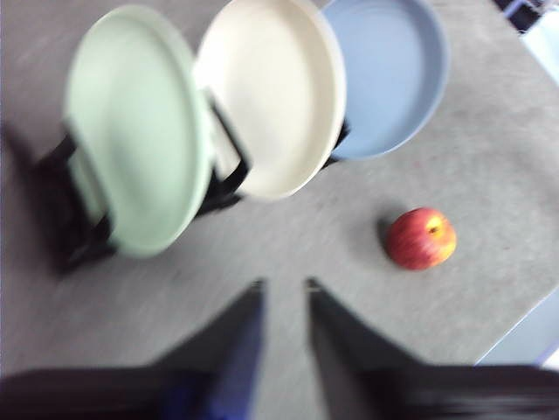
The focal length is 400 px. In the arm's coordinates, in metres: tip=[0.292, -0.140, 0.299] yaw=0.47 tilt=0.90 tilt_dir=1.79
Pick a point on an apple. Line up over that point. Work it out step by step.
Apple: pixel (422, 238)
Spot straight below the gripper: (195, 380)
Gap right in the picture ~ 0.235 m
Gap up in the picture ~ 0.151 m
Picture right, in the arm's axes = (cos(yaw), sin(yaw)) = (cos(0.47), sin(0.47)) = (0.892, 0.453)
Picture up, in the arm's axes = (-sin(yaw), cos(yaw)) = (-0.453, 0.892)
Move = gap right * picture right + gap up * picture up = 0.235 * (0.892, 0.453) + 0.151 * (-0.453, 0.892) = (0.141, 0.241) m
Goal = tip + move = (0.292, -0.140) + (0.141, 0.241) = (0.433, 0.101) m
Distance to move = sqrt(0.141**2 + 0.241**2) = 0.279 m
Lined up before the move (within 0.02 m)? 0.279 >= 0.02, so no
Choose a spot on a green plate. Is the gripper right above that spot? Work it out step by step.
Green plate: pixel (140, 131)
Spot straight below the gripper: (195, 380)
Gap right in the picture ~ -0.079 m
Gap up in the picture ~ 0.188 m
Picture right, in the arm's axes = (cos(yaw), sin(yaw)) = (cos(0.47), sin(0.47)) = (0.892, 0.453)
Picture up, in the arm's axes = (-sin(yaw), cos(yaw)) = (-0.453, 0.892)
Move = gap right * picture right + gap up * picture up = -0.079 * (0.892, 0.453) + 0.188 * (-0.453, 0.892) = (-0.156, 0.132) m
Goal = tip + move = (0.292, -0.140) + (-0.156, 0.132) = (0.136, -0.008) m
Distance to move = sqrt((-0.156)**2 + 0.132**2) = 0.204 m
Lined up (within 0.02 m)? 0.204 >= 0.02, so no
